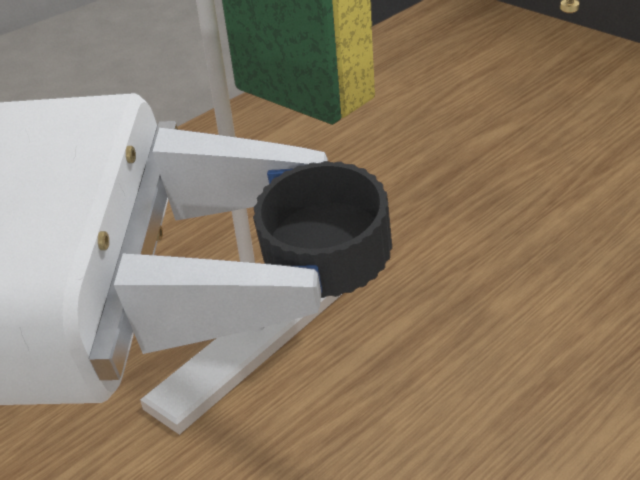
point (550, 5) rearward offset from the cap at (325, 221)	60.1 centimeters
range delta point (432, 342) minus point (336, 1)	16.5 centimeters
farther one between point (224, 248) and point (237, 238)	Point (224, 248)
the cap at (325, 221)–point (336, 1) distance	14.5 centimeters
lens-to-point (599, 443) distance	46.8 centimeters
